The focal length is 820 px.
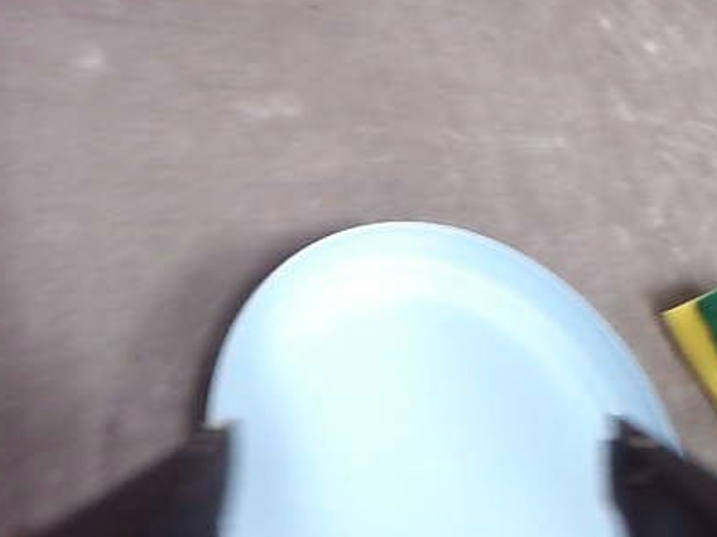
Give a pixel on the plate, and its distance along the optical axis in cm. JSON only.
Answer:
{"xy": [438, 458], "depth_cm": 32.1}

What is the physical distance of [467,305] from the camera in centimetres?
36.6

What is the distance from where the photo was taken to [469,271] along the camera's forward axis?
0.366m

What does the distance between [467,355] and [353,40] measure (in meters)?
0.192

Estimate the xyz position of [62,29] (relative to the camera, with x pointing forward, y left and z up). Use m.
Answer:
(0.368, 0.127, 0.103)

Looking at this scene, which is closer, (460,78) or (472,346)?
(472,346)

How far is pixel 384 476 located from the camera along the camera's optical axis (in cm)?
30.7

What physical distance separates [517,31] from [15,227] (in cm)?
33.6

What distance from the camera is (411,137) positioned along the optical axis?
423 mm

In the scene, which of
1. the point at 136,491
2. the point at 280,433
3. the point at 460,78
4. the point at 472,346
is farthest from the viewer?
the point at 460,78

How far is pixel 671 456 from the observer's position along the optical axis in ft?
0.364

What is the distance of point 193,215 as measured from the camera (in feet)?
1.125

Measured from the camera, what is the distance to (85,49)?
1.204 ft

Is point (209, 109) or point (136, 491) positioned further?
point (209, 109)

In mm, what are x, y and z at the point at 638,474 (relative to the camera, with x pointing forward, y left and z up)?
(112, -39, -29)

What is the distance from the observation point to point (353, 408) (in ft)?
1.041

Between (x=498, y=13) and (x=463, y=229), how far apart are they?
0.190 metres

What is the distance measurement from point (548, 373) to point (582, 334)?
2.5cm
